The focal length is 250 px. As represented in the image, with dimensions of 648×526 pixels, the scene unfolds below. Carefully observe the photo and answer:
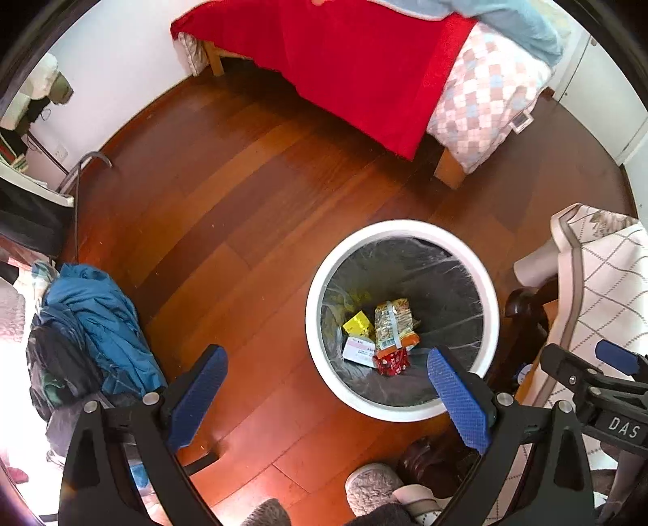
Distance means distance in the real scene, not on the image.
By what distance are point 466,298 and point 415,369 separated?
6.14 inches

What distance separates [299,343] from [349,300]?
0.561ft

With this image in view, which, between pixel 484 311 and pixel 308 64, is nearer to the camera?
pixel 484 311

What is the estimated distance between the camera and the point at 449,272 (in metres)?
0.332

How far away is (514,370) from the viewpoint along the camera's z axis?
41.4cm

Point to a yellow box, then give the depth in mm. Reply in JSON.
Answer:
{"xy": [359, 324], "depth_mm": 495}

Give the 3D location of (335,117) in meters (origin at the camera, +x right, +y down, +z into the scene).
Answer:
(0.034, -0.564, 0.764)

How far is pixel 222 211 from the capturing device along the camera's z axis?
65.1 centimetres

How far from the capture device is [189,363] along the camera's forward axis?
517mm

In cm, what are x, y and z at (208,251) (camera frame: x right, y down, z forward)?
(-31.5, -6.0, 61.2)

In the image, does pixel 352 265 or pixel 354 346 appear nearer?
pixel 352 265

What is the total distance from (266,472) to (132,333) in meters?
0.450

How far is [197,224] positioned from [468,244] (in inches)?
30.05

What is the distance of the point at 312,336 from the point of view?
272mm

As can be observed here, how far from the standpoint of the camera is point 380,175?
2.190 ft

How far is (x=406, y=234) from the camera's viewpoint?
0.316 m

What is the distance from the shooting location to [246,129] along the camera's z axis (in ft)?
2.518

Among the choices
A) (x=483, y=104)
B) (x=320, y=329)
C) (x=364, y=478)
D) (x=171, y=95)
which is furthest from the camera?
(x=171, y=95)

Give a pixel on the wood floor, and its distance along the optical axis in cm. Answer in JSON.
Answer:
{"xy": [243, 182], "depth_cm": 68.0}
